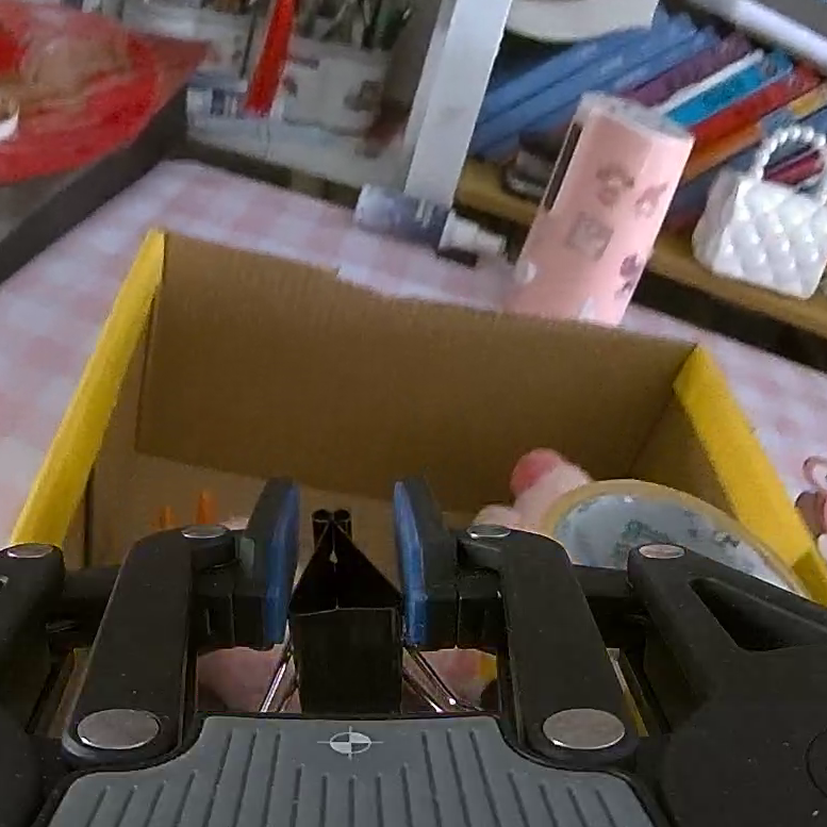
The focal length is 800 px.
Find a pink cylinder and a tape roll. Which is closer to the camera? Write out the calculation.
Pink cylinder: at (608, 220), depth ≈ 49.4 cm
Tape roll: at (650, 524), depth ≈ 21.9 cm
Compare the depths: 21.9 < 49.4
Closer: tape roll
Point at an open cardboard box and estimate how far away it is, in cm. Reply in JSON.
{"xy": [416, 359], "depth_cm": 32.5}
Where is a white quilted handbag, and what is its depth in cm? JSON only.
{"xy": [767, 220], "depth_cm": 59.7}
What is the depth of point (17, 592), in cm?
7.9
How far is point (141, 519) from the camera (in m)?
0.32
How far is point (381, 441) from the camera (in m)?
0.34
